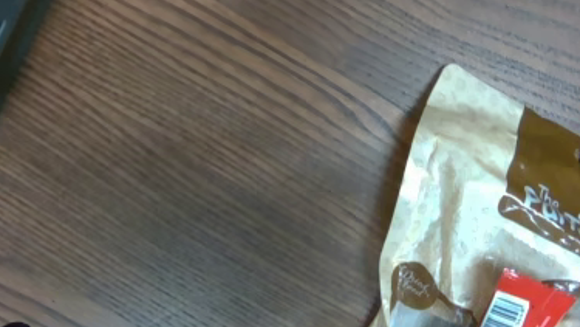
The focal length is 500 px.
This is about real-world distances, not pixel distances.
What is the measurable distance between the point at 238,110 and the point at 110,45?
0.07 meters

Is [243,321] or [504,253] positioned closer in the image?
[504,253]

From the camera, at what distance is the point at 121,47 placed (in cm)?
24.6

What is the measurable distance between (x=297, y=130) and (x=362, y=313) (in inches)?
3.81

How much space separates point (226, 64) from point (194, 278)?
0.350 ft

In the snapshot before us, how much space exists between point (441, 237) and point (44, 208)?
0.19m

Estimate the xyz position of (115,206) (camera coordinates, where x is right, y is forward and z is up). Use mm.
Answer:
(-87, 252, -22)

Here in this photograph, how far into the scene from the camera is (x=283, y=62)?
0.795ft

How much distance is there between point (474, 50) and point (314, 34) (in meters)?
0.08

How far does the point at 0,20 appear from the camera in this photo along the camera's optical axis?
19.6 cm

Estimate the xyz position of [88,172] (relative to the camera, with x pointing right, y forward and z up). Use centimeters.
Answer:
(-9.9, 25.1, -0.5)

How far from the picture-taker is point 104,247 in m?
0.25

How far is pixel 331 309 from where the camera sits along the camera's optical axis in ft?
0.82

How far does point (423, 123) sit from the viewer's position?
0.751 feet

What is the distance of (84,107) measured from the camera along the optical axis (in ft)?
0.82

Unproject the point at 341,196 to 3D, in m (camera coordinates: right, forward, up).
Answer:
(0.025, 0.246, -0.016)

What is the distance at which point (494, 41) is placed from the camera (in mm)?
236

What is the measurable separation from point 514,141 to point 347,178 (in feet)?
0.26

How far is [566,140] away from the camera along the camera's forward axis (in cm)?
23.3

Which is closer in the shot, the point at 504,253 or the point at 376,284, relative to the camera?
the point at 504,253
